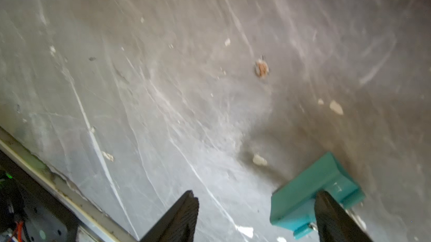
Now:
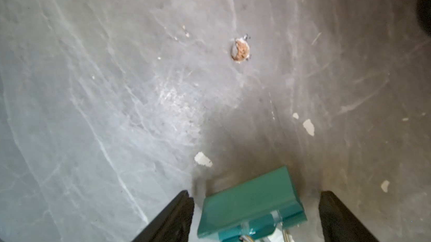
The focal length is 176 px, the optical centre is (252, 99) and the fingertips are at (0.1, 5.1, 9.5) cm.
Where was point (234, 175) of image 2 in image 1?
[288, 168]
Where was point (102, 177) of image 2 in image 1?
[197, 190]
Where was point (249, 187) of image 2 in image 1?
[301, 174]
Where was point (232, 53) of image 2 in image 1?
[256, 72]
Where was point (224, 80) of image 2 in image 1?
[256, 94]
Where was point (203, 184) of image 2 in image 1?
[265, 181]
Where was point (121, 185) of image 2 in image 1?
[209, 195]
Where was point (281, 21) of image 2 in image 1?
[283, 35]
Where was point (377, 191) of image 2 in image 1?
out of view
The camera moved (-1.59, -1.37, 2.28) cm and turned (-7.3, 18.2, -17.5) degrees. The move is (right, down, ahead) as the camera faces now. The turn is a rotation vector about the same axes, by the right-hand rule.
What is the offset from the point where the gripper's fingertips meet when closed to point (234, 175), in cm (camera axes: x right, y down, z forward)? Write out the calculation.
Same point in image 1: (288, 168)
Lens distortion: small
Without the rotation = (288, 168) rotated by (7.3, -18.2, 17.5) degrees = (214, 142)
Disparity in y = 142 − 175 = -33 px
Pixels from centre = 142 − 99 = 43 px
Depth = (focal length × move down − pixels from centre × move ahead) ÷ disparity = (176 × (-1.37) − 43 × 2.28) ÷ (-33) = (-241.12 − 98.04) ÷ (-33) = -339.16 ÷ (-33) = 10.3 cm
Right of the camera ≈ -1.0 cm
Down from the camera ≈ 4.1 cm
From the fingertips = (right, down, depth) − fingertips = (-1.0, 4.1, 10.3) − (0.1, 5.1, 9.5) = (-1.1, -1.0, 0.8) cm
Would the fingertips close on that exact spot? maybe
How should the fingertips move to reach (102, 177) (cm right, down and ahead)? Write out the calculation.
Same point in image 1: (197, 190)
Lens distortion: small, but non-square pixels can throw off triangulation
Depth by eye ≈ 10.2 cm
Right of the camera ≈ -8.7 cm
Down from the camera ≈ 4.2 cm
From the fingertips = (right, down, depth) − fingertips = (-8.7, 4.2, 10.2) − (0.1, 5.1, 9.5) = (-8.8, -0.9, 0.7) cm
Would the fingertips close on that exact spot? no
